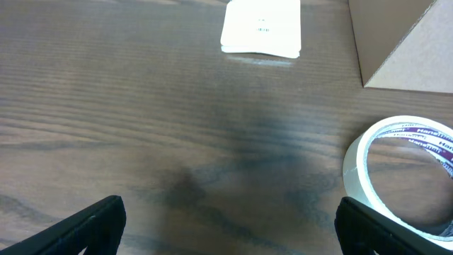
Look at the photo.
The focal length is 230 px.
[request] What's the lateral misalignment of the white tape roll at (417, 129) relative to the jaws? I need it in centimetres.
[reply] Right 14.6 centimetres
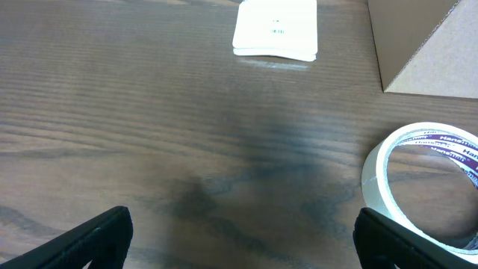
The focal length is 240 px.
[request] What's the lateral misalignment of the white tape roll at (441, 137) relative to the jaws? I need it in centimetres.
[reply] Right 14.5 centimetres
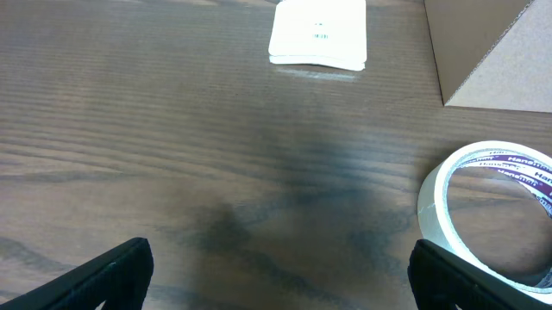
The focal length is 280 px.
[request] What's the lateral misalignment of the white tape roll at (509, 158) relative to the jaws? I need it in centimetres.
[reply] Right 14.5 centimetres
